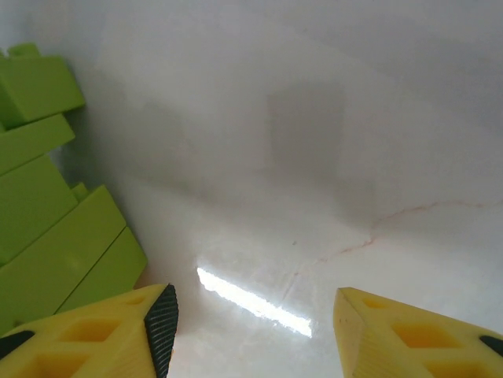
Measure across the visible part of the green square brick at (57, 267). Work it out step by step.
Actual size ≈ 1.8 cm
Opposite edges: (36, 241), (75, 288)
Size in the image = √((75 − 36)² + (288 − 241)²) = 61 px
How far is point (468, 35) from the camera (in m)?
0.096
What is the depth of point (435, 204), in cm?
10.9
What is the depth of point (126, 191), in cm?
12.7
